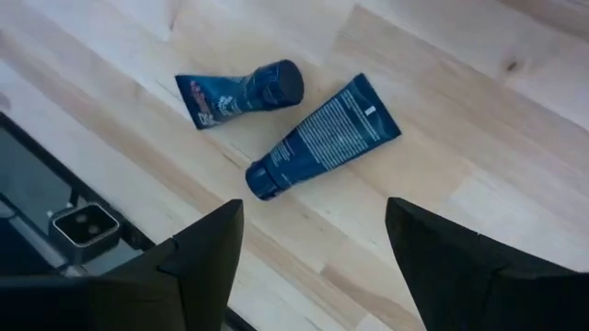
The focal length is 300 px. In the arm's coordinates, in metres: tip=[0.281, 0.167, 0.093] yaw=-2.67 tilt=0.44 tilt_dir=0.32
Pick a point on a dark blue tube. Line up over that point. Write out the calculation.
Dark blue tube: at (351, 125)
Going straight down, the gripper lands at: (375, 151)
Offset right in the picture ≈ -0.016 m
Offset up in the picture ≈ 0.017 m
Picture right, in the arm's axes = (cos(yaw), sin(yaw)) = (cos(-2.67), sin(-2.67)) = (-0.891, -0.454)
Picture up, in the arm's axes = (-sin(yaw), cos(yaw)) = (0.454, -0.891)
Move = offset right * picture right + offset up * picture up = -0.016 * (-0.891, -0.454) + 0.017 * (0.454, -0.891) = (0.022, -0.008) m
New position = tip + move = (0.281, 0.167) + (0.022, -0.008) = (0.303, 0.159) m
Distance to move = sqrt(0.022^2 + (-0.008)^2) = 0.023 m
Lined up to begin with (within 0.02 m)? 0.023 >= 0.02, so no
